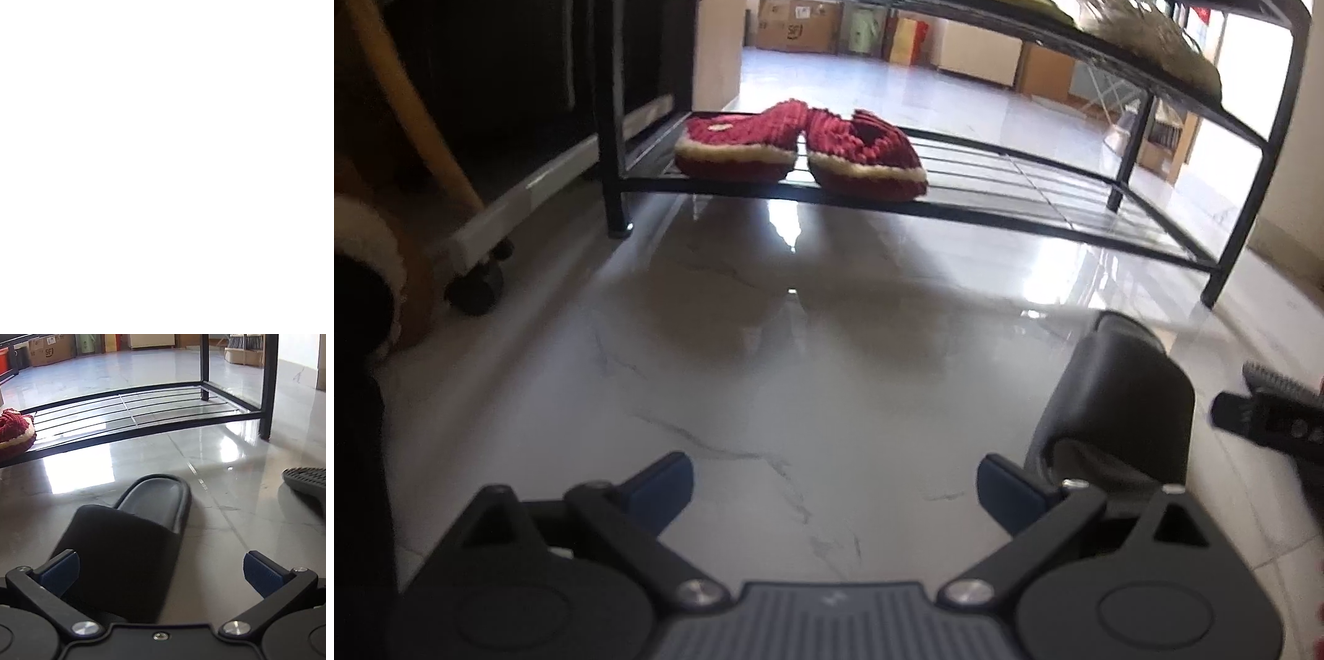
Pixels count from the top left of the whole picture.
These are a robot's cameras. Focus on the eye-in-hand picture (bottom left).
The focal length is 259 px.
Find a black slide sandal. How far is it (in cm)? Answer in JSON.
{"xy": [126, 528], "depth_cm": 22.3}
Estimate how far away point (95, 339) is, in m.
2.447
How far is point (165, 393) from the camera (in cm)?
79.8
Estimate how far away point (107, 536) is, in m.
0.218
